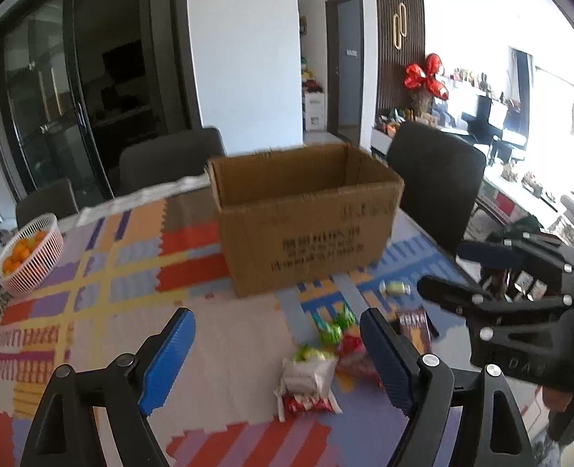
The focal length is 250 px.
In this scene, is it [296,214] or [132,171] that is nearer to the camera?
[296,214]

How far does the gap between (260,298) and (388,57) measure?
2.680 m

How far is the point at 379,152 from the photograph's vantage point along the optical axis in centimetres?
239.9

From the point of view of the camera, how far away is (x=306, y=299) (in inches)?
12.96

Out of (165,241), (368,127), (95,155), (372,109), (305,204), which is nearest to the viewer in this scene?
(305,204)

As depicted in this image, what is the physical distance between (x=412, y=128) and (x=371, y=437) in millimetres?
886

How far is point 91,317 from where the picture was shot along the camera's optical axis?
0.950 feet

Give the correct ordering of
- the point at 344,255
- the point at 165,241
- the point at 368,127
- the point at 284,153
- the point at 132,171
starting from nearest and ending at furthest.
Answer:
the point at 344,255 < the point at 284,153 < the point at 165,241 < the point at 132,171 < the point at 368,127

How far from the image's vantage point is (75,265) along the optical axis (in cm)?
38.2

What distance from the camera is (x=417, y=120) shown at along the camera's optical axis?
2.231 meters

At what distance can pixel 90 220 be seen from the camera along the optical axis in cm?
52.2

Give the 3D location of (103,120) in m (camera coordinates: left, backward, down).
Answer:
(2.383, -2.281, -1.534)

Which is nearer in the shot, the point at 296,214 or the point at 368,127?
the point at 296,214

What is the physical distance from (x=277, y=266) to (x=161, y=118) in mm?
1533

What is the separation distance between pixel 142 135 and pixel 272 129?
225.0 centimetres

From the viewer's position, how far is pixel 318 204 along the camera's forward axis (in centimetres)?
25.9

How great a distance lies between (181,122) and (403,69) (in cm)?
228.3

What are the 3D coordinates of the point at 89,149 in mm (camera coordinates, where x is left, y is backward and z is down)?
(1244, -1110, -561)

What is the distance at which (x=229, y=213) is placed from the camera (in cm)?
23.6

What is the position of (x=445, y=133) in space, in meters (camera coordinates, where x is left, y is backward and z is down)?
(-0.531, -0.643, -0.339)

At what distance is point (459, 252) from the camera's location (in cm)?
16.6

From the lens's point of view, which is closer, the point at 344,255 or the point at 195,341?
the point at 195,341

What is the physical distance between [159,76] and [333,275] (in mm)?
1542
